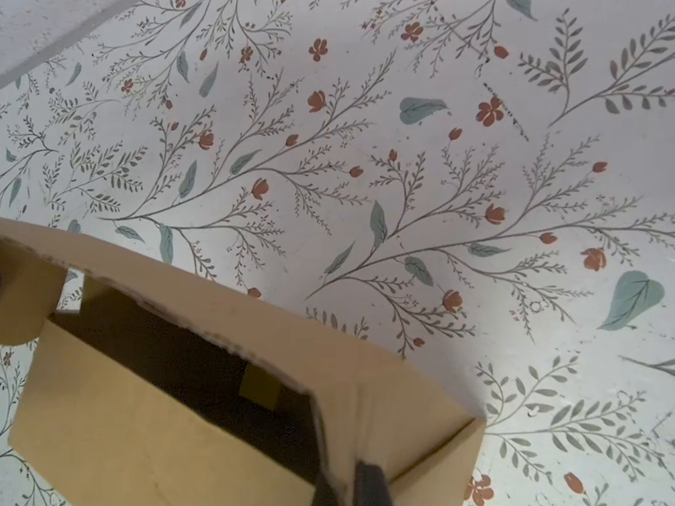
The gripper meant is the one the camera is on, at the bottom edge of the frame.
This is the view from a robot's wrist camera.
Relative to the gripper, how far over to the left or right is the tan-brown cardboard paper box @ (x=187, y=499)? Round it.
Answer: For the tan-brown cardboard paper box @ (x=187, y=499): 5 centimetres left.
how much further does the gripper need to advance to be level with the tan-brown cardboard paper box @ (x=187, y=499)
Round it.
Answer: About 3 centimetres.
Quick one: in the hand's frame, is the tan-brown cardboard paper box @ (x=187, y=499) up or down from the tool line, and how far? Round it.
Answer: For the arm to point straight at the tan-brown cardboard paper box @ (x=187, y=499), its up/down shift in the gripper's own frame is 4 centimetres down.
